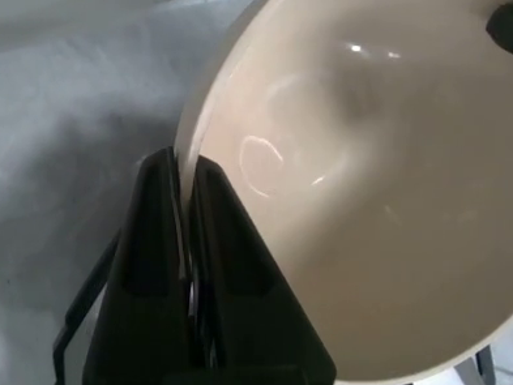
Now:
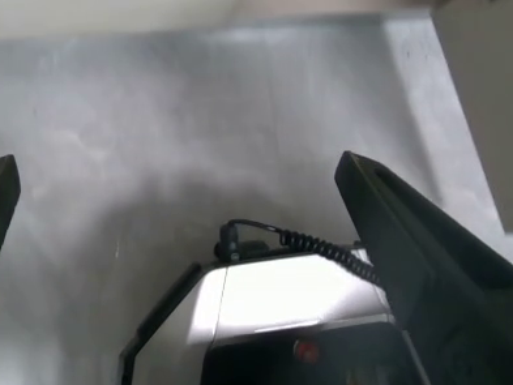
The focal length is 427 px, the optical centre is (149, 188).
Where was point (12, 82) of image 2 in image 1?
out of view
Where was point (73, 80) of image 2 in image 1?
out of view
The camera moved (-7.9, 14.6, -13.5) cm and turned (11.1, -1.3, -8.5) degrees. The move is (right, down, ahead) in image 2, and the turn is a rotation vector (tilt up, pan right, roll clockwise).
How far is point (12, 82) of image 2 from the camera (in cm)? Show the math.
In image 1: out of view, so can't triangulate
Estimated depth ≈ 72.9 cm
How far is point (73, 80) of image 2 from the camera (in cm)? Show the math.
In image 1: out of view, so can't triangulate
Estimated depth ≈ 74.5 cm
